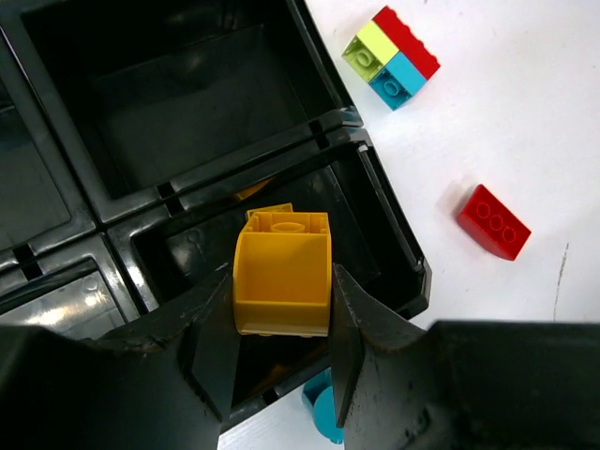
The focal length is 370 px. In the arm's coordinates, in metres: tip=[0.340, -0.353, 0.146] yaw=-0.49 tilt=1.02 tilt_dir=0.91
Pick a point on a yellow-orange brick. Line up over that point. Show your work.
Yellow-orange brick: pixel (282, 266)
Going straight down, the gripper lands at: (285, 269)
Offset right in the image ~ -0.004 m
Offset up in the image ~ 0.001 m
Image right, in the arm's axes = (cos(yaw), sin(yaw)) = (cos(-0.49), sin(-0.49)) = (0.882, -0.471)
Image up, in the arm's axes = (-sin(yaw), cos(yaw)) = (0.471, 0.882)
Move = offset right * image right + offset up * image up = -0.004 * (0.882, -0.471) + 0.001 * (0.471, 0.882) = (-0.003, 0.003) m
Goal = tip + move = (0.340, -0.353) + (-0.003, 0.003) = (0.337, -0.350) m
Length of the move = sqrt((-0.003)**2 + 0.003**2) = 0.004 m
Already lined up (within 0.02 m)? 0.004 < 0.02, so yes
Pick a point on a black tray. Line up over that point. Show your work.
Black tray: pixel (399, 249)
Going straight down, the gripper lands at: (285, 269)
Offset right in the image ~ 0.103 m
Offset up in the image ~ 0.014 m
Image right, in the arm's axes = (cos(yaw), sin(yaw)) = (cos(-0.49), sin(-0.49)) = (0.882, -0.471)
Image up, in the arm's axes = (-sin(yaw), cos(yaw)) = (0.471, 0.882)
Move = offset right * image right + offset up * image up = 0.103 * (0.882, -0.471) + 0.014 * (0.471, 0.882) = (0.097, -0.036) m
Goal = tip + move = (0.340, -0.353) + (0.097, -0.036) = (0.437, -0.389) m
Length of the move = sqrt(0.097**2 + (-0.036)**2) = 0.103 m
Already lined up (within 0.02 m)? 0.103 >= 0.02, so no
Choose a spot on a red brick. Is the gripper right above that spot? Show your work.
Red brick: pixel (494, 223)
Going straight down, the gripper lands at: (285, 269)
Offset right in the image ~ 0.201 m
Offset up in the image ~ 0.039 m
Image right, in the arm's axes = (cos(yaw), sin(yaw)) = (cos(-0.49), sin(-0.49)) = (0.882, -0.471)
Image up, in the arm's axes = (-sin(yaw), cos(yaw)) = (0.471, 0.882)
Move = offset right * image right + offset up * image up = 0.201 * (0.882, -0.471) + 0.039 * (0.471, 0.882) = (0.196, -0.060) m
Goal = tip + move = (0.340, -0.353) + (0.196, -0.060) = (0.536, -0.413) m
Length of the move = sqrt(0.196**2 + (-0.060)**2) = 0.205 m
Lined up (within 0.02 m)? 0.205 >= 0.02, so no
